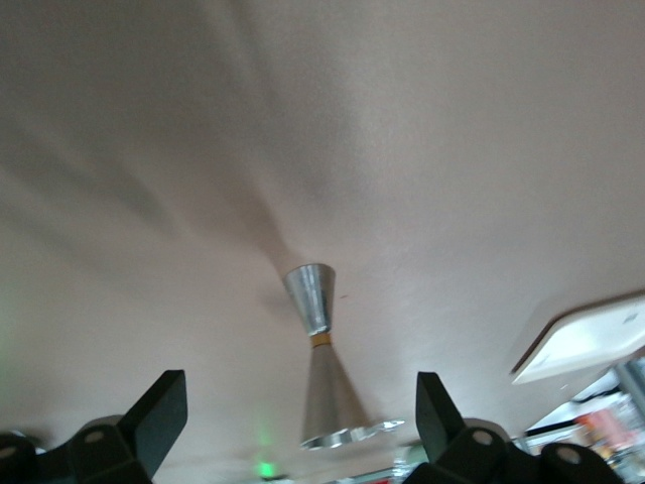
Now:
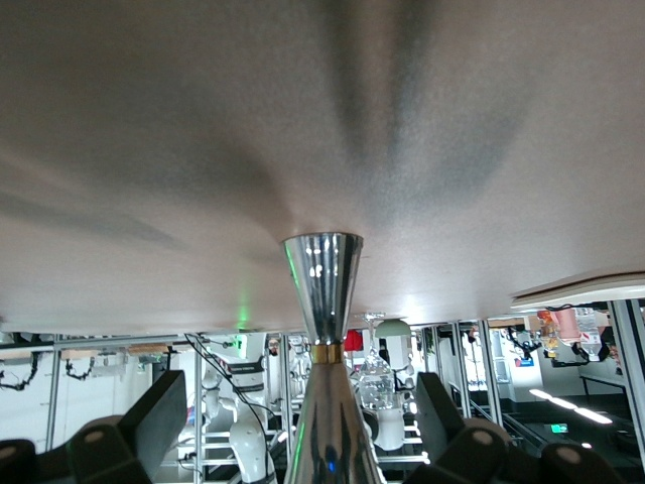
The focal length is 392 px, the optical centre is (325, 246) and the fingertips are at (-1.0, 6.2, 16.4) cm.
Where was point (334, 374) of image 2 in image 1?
[330, 354]
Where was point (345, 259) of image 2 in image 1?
[326, 281]
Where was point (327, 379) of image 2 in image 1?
[325, 361]
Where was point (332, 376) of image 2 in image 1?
[328, 356]
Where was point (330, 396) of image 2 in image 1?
[329, 378]
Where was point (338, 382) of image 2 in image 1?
[334, 360]
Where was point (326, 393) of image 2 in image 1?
[326, 378]
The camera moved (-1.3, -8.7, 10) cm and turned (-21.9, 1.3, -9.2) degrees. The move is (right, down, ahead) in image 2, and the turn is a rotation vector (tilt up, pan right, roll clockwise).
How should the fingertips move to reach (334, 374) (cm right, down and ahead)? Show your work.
In image 1: (330, 354)
Lens distortion: small
With the camera's turn undone = (330, 354) rotated by (21.9, -1.3, 9.2) degrees = (316, 201)
Shift in y = 201 - 374 = -173 px
Pixels from centre = 201 - 246 = -45 px
Depth = (focal length * move down - pixels from centre * move ahead) / shift = (392 * (-8.7) - (-45) * 10) / (-173) = (-3410.4 - (-450)) / (-173) = -2960.4 / (-173) = 17.1 cm
Right of the camera = (x - centre x) * depth / focal length = (334 - 325) * 17.1 / 392 = 0.4 cm
Down from the camera = (y - centre y) * depth / focal length = (374 - 246) * 17.1 / 392 = 5.6 cm
From the fingertips = (right, down, depth) - fingertips = (0.4, 5.6, 17.1) - (-1.0, 6.2, 16.4) = (1.4, -0.6, 0.7) cm
Between the fingers? maybe
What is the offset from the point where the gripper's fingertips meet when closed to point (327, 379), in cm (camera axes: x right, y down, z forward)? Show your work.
In image 1: (325, 361)
Lens distortion: small
With the camera's turn undone = (325, 361) rotated by (21.9, -1.3, 9.2) degrees = (310, 206)
Shift in y = 206 - 379 = -173 px
Pixels from centre = 206 - 246 = -40 px
Depth = (focal length * move down - pixels from centre * move ahead) / shift = (392 * (-8.7) - (-40) * 10) / (-173) = (-3410.4 - (-400)) / (-173) = -3010.4 / (-173) = 17.4 cm
Right of the camera = (x - centre x) * depth / focal length = (327 - 325) * 17.4 / 392 = 0.1 cm
Down from the camera = (y - centre y) * depth / focal length = (379 - 246) * 17.4 / 392 = 5.9 cm
From the fingertips = (right, down, depth) - fingertips = (0.1, 5.9, 17.4) - (-1.0, 6.2, 16.4) = (1.1, -0.3, 1.0) cm
Between the fingers? maybe
